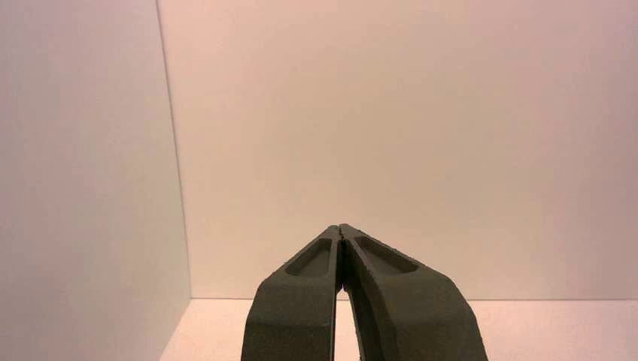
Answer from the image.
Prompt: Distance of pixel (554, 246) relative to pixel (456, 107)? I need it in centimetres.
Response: 30.1 centimetres

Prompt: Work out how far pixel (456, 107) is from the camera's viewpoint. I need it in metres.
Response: 0.479 metres

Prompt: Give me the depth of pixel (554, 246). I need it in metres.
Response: 0.546 metres

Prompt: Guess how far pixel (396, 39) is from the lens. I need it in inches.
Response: 17.8 inches

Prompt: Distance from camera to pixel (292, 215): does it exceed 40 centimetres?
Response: Yes

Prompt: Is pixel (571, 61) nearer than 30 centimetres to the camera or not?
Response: No

